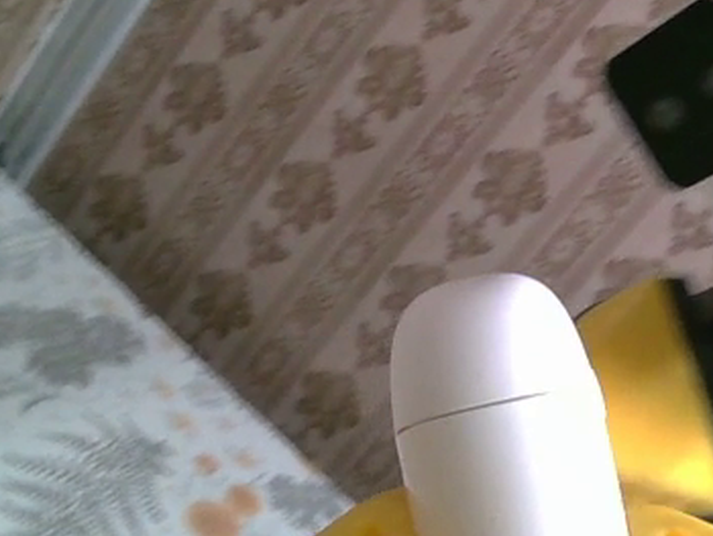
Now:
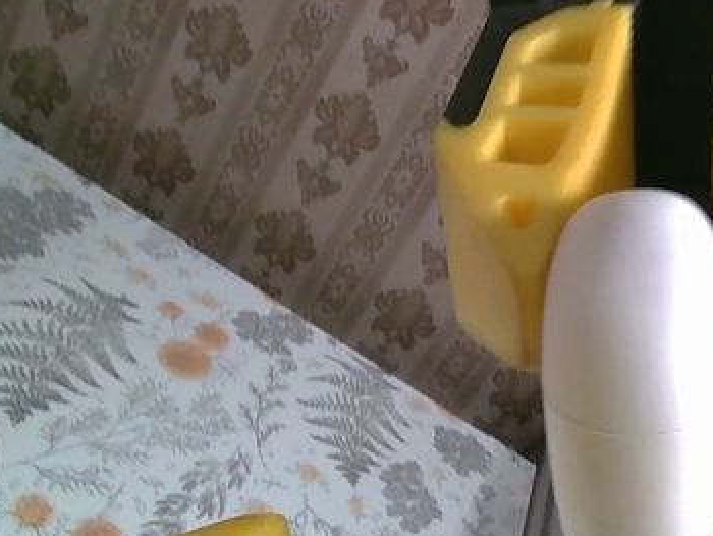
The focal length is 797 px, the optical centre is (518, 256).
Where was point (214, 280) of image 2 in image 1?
[254, 436]
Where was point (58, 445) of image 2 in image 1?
out of view
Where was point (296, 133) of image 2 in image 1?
[364, 296]
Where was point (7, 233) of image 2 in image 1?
[57, 358]
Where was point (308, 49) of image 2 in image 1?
[393, 216]
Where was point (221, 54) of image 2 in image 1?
[306, 206]
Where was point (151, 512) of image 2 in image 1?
out of view
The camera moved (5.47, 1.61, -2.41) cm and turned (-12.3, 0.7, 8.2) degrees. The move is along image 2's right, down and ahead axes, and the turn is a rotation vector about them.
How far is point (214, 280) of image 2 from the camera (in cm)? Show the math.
Same point in image 1: (254, 436)
Lens distortion: small
Without the rotation = (254, 436) rotated by (12.3, -0.7, -8.2) degrees = (267, 298)
Parallax in x = 267 − 214 = 53 px
Pixels from centre = 267 − 518 = -251 px
Depth = (focal length × move right − pixels from centre × move ahead) / parallax = (797 × 5.47 − (-251) × (-2.41)) / 53 = (4359.59 − 604.91) / 53 = 3754.68 / 53 = 70.8 cm
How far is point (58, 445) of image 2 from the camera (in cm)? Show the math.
Same point in image 1: out of view, so can't triangulate
Depth by eye ≈ 48.9 cm
